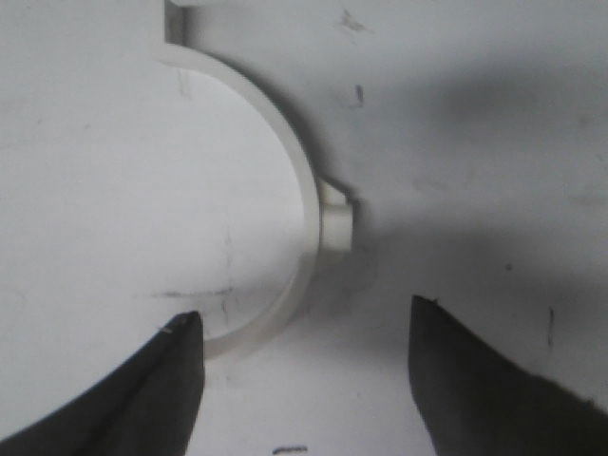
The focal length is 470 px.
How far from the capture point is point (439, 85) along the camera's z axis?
180 millimetres

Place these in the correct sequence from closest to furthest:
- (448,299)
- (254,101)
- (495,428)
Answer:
1. (495,428)
2. (254,101)
3. (448,299)

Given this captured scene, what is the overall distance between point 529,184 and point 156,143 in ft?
0.49

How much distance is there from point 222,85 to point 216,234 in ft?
0.20

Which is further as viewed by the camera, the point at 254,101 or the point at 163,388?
the point at 254,101

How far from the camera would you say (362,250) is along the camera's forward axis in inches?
7.50

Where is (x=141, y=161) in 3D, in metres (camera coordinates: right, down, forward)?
(-0.065, -0.023, 0.190)

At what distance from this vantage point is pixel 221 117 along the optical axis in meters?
0.19

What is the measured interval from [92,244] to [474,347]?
0.16 metres

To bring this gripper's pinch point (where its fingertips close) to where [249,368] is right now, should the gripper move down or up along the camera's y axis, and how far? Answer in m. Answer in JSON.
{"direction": "down", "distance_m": 0.033}

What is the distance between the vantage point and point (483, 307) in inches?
7.53

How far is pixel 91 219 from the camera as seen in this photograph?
7.67 inches

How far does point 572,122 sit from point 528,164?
22 mm

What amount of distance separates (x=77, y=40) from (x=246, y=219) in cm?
9.6

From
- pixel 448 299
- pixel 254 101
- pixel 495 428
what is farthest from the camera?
pixel 448 299

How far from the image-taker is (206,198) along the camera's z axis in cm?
19.1

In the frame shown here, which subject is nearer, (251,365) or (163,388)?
(163,388)

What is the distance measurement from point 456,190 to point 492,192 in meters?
0.01

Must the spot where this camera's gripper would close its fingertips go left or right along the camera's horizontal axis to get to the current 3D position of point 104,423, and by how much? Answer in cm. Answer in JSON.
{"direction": "left", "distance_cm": 3.2}

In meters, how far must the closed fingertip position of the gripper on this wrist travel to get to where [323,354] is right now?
0.09

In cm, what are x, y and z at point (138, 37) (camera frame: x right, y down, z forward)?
(-6.3, -7.0, 18.3)

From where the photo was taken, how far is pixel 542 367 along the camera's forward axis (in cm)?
19.3

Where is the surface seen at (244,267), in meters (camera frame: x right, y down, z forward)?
(-0.023, 0.021, 0.194)

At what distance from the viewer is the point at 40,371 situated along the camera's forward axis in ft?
0.68

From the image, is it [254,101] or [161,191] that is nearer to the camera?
[254,101]

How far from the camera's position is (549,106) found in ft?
0.59

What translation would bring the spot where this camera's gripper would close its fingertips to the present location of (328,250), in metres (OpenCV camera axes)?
(0.008, -0.019, 0.071)
